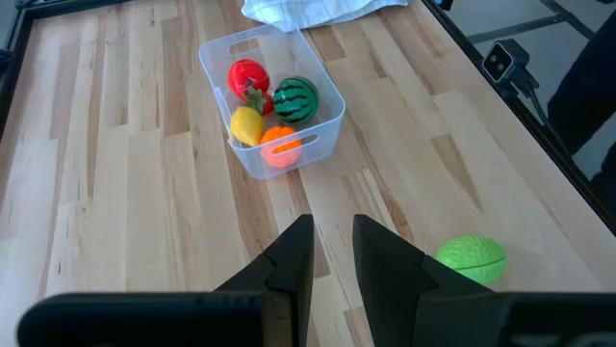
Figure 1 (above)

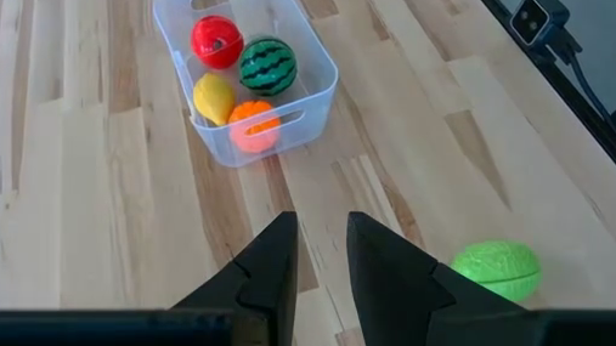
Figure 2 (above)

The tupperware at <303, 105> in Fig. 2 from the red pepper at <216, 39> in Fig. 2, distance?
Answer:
5.9 inches
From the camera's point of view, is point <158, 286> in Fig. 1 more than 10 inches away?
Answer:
yes
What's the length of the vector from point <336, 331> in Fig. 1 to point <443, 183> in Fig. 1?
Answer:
8.5 inches
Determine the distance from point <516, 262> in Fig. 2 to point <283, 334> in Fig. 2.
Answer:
12.2 inches
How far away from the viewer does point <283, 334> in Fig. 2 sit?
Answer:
2.4 inches
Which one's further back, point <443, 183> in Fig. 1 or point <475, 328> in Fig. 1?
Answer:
point <443, 183> in Fig. 1
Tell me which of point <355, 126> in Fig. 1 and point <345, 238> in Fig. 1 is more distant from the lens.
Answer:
point <355, 126> in Fig. 1
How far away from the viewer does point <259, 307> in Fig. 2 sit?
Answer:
2.3 inches
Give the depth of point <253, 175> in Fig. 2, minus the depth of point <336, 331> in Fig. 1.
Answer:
3.2 inches
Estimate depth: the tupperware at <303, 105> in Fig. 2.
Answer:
13.8 inches
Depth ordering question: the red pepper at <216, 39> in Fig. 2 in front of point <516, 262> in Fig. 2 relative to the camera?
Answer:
no
